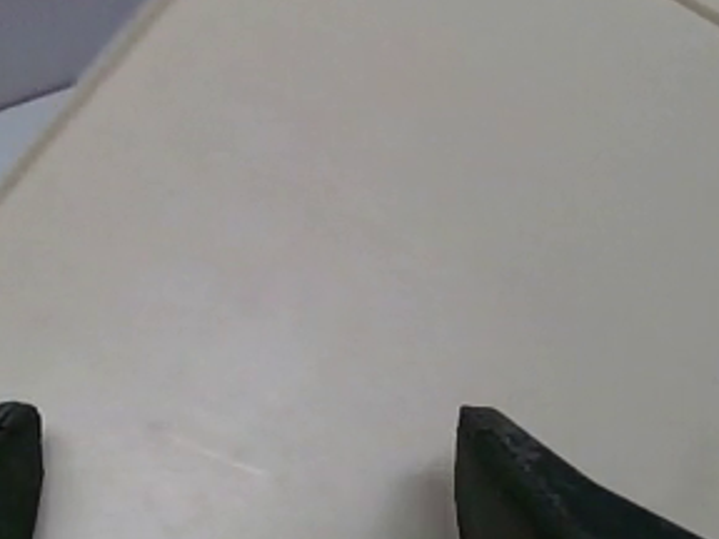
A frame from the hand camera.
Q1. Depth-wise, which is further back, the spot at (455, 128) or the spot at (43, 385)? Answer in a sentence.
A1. The spot at (455, 128) is the farther one.

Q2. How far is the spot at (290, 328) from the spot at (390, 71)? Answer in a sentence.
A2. My estimate is 56mm.

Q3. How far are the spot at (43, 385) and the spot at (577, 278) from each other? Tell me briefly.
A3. Straight line: 96mm.

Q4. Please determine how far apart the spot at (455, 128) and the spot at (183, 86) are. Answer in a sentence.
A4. I get 52mm.

